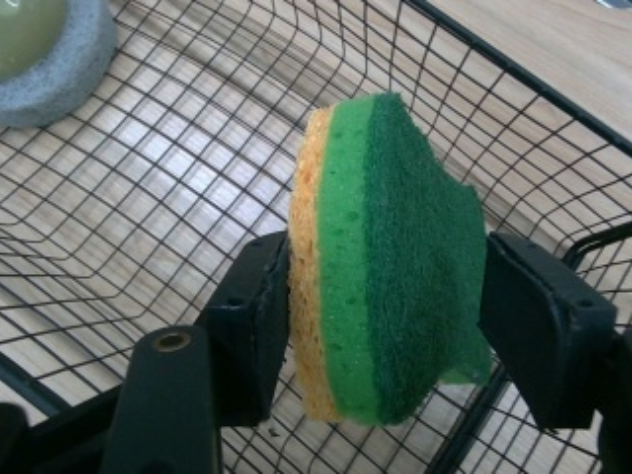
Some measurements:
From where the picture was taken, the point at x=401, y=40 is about 21.0 cm away.
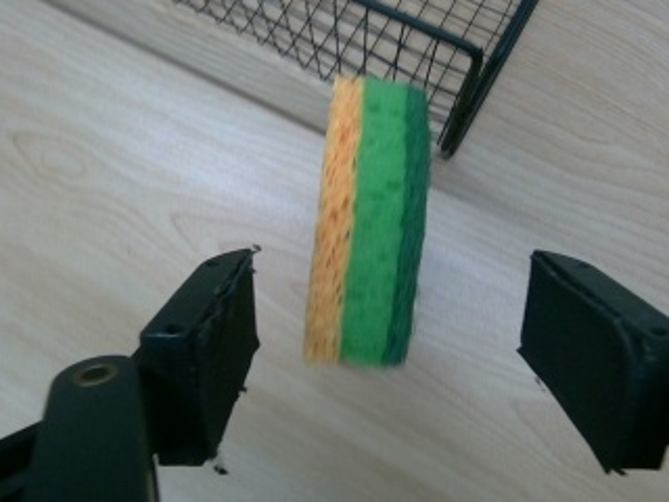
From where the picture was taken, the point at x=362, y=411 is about 19.6 cm away.
